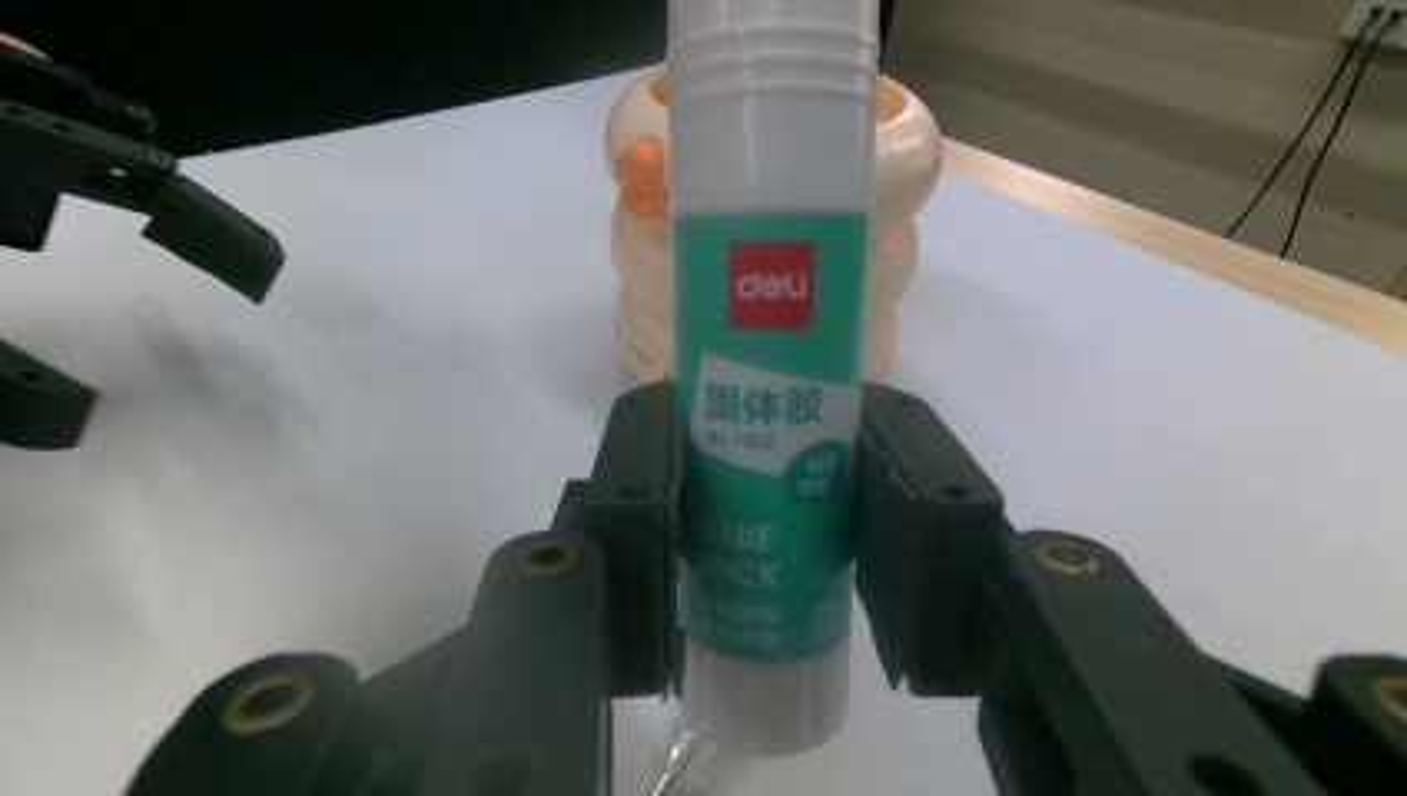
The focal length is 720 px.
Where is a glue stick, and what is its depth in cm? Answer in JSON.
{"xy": [768, 58], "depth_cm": 8.0}
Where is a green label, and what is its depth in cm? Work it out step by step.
Location: (768, 310)
Endpoints: (769, 217), (769, 658)
Size in the image = 658 - 217 = 441 px
Actual size ≈ 5.5 cm
Depth = focal length · actual size / size in the image = 720 · 5.5 / 441 = 9.0 cm
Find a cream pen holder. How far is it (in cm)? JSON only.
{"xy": [638, 124], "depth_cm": 19.7}
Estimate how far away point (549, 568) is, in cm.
6.8
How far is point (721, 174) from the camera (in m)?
0.084
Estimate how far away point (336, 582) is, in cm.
19.4
